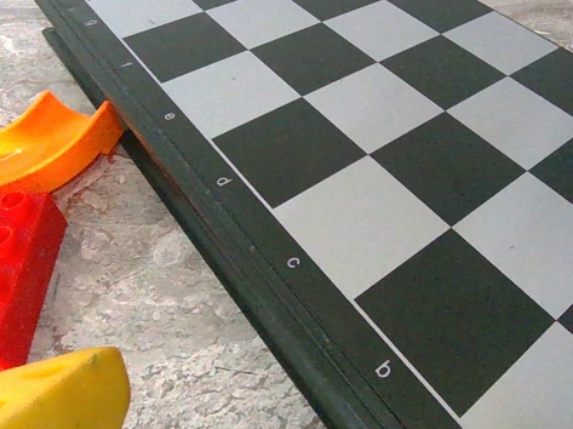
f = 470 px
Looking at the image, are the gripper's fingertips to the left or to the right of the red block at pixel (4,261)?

Right.

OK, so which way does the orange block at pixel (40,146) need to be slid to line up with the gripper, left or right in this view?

Right.

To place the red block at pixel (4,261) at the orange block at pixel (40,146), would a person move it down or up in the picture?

Up.

